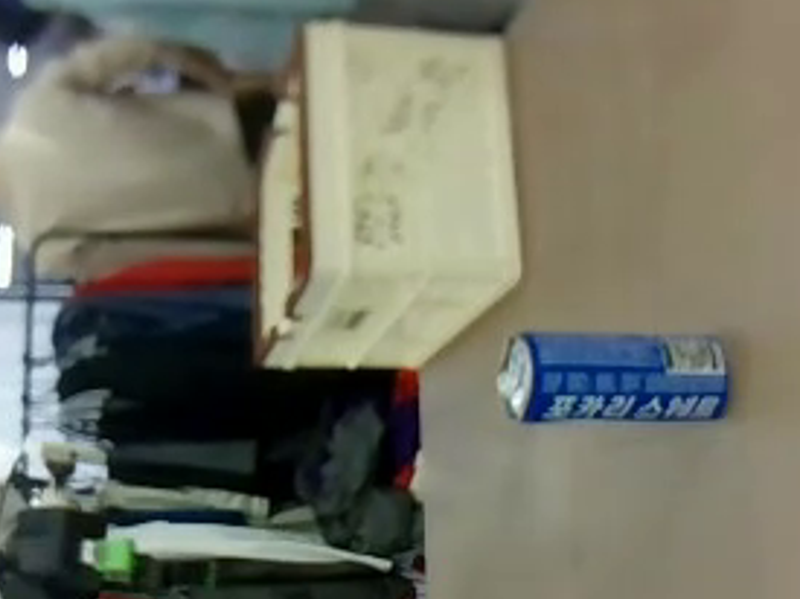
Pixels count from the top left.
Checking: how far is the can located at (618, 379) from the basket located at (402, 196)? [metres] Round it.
0.38 metres

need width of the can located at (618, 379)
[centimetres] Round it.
5 centimetres

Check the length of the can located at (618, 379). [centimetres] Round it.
14 centimetres

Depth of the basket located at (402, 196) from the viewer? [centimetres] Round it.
91 centimetres

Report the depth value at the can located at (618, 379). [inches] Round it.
23 inches

